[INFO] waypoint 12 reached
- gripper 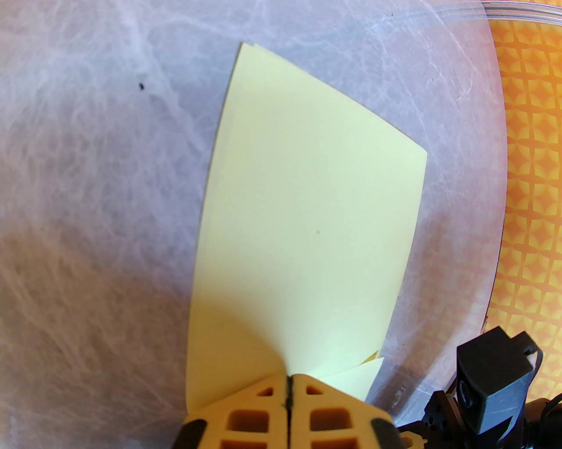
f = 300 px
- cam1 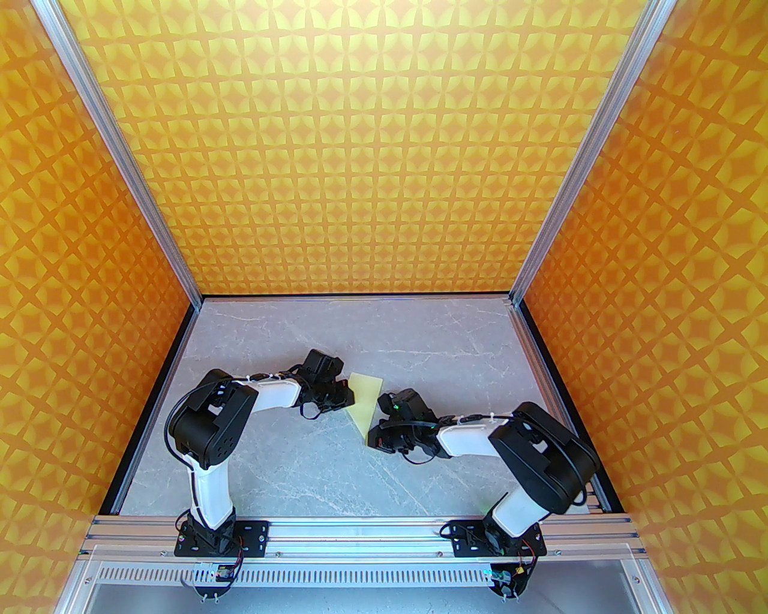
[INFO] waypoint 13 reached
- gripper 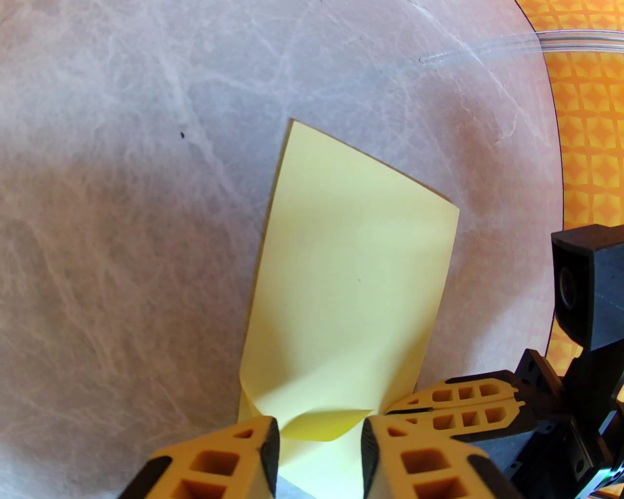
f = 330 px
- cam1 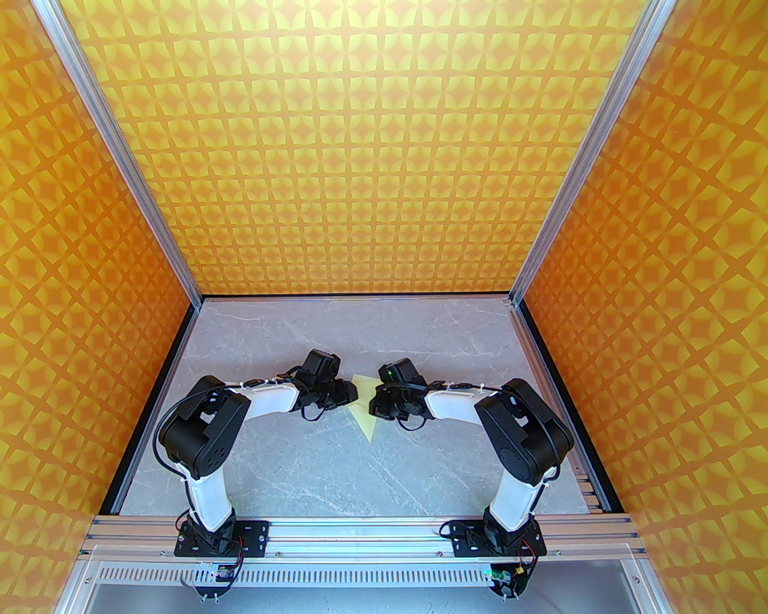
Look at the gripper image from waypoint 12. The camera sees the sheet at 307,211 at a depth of 0.084m.
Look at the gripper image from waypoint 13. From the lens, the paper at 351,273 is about 0.114m away.
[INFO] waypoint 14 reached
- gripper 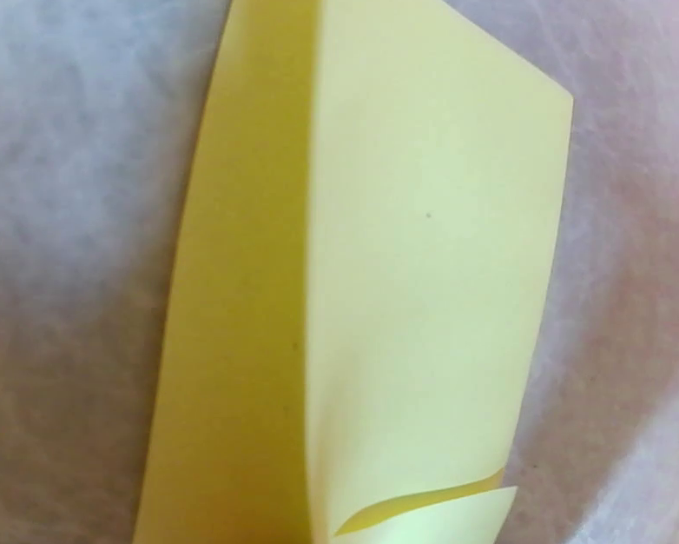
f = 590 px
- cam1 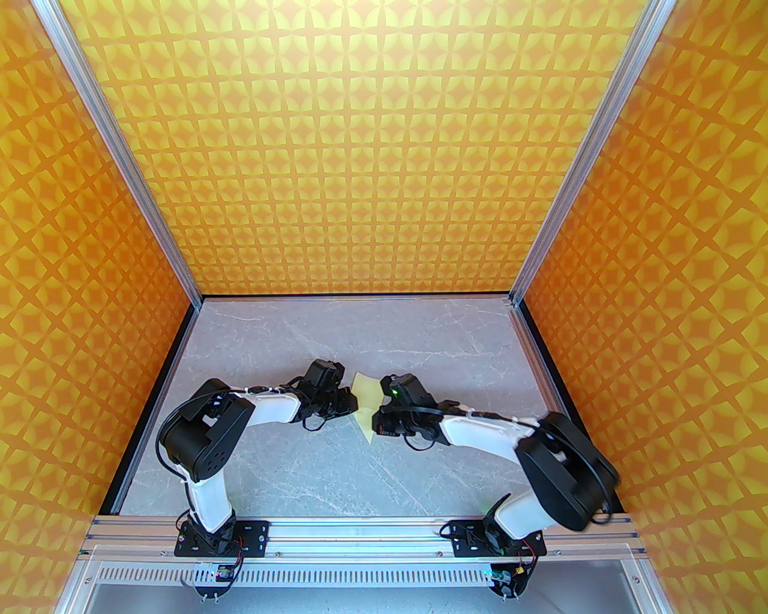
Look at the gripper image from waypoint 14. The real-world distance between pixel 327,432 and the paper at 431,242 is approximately 0.040m.
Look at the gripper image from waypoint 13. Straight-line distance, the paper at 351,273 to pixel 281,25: 0.089m.
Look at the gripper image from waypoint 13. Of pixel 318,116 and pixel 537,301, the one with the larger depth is pixel 537,301.
